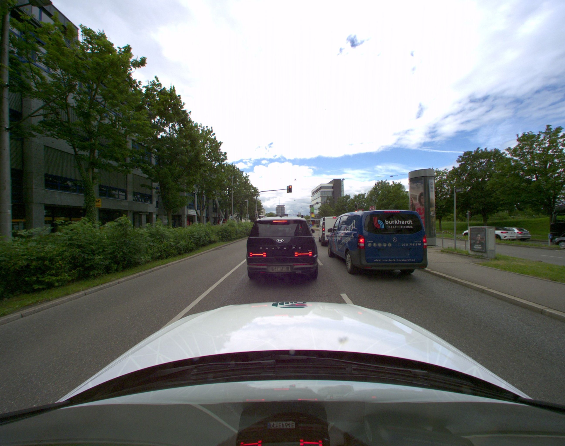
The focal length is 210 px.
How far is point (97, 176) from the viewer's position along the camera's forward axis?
12.5m

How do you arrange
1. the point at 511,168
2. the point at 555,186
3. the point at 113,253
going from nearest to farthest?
1. the point at 113,253
2. the point at 555,186
3. the point at 511,168

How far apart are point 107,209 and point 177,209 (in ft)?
20.9

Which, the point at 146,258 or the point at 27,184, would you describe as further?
the point at 27,184

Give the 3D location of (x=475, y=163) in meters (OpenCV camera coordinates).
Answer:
(28.43, -8.76, 31.87)

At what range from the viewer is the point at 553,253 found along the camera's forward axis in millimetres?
14487

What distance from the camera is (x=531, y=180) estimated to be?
22.4 meters

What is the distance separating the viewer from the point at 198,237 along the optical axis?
12.6 m

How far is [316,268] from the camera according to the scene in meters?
5.40

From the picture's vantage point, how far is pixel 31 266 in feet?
15.9

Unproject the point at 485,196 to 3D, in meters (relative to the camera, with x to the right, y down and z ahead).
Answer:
(28.89, -3.58, 30.66)

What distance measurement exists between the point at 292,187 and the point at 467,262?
22301mm

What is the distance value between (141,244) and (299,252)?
6371 millimetres

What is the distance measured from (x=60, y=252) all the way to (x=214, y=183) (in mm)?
22907

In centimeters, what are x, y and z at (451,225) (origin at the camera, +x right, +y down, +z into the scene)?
(3136, 66, 4029)

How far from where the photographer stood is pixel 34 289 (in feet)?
15.9

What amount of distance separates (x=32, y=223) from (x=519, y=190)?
144 ft

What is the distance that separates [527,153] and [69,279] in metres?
37.5

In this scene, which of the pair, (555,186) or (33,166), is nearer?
(33,166)

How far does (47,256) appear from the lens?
5.04 metres

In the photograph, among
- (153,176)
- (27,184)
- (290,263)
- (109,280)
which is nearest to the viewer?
(290,263)

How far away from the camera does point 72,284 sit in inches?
214

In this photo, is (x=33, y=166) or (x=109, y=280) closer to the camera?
(x=109, y=280)
